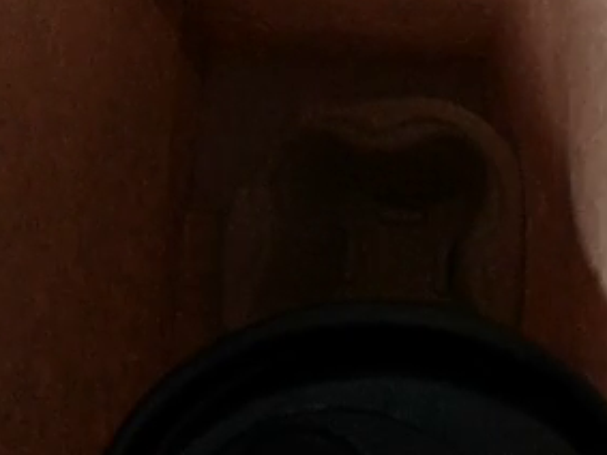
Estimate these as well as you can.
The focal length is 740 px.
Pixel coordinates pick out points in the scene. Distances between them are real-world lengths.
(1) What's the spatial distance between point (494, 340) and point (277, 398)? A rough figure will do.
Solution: That's roughly 3 centimetres.
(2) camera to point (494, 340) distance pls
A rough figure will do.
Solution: Maybe 9 centimetres.
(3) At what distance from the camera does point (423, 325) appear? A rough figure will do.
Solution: That's 9 centimetres.
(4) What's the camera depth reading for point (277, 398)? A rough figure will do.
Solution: I'd say 9 centimetres.
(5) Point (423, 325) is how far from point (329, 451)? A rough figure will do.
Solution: That's roughly 2 centimetres.
